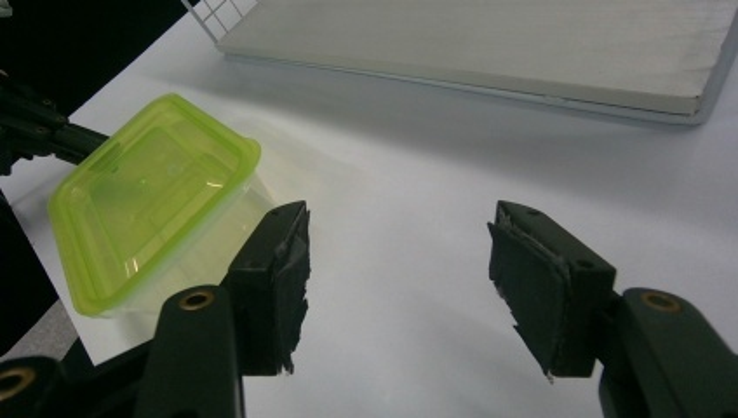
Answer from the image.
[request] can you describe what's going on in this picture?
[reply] two dark gripper fingers with worn, ragged pads reach in over a white tabletop, with nothing held between them. a clear plastic container with a green lid sits on the left, and a pale flat board with a white wire frame is at the top. another dark mechanical part pokes in from the left edge.
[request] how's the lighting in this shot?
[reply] it's fairly soft and a bit dim, with gentle shadows on the white surface and a few small glints on the lid.
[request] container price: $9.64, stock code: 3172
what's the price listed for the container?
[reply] the container is listed at $9.64.
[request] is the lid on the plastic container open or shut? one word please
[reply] shut
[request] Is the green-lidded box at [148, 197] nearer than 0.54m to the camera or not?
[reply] yes
